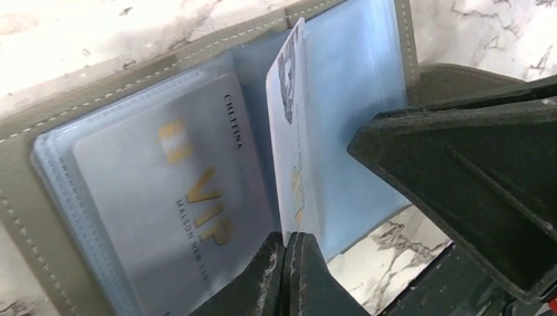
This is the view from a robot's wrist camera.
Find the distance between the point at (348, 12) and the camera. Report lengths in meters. 0.174 m, roughly.
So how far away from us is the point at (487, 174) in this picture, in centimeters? That's 15.0 cm.
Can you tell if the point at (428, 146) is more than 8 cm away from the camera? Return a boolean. true
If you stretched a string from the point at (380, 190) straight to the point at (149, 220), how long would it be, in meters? It's about 0.102 m.
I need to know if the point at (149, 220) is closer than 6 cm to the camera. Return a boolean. false
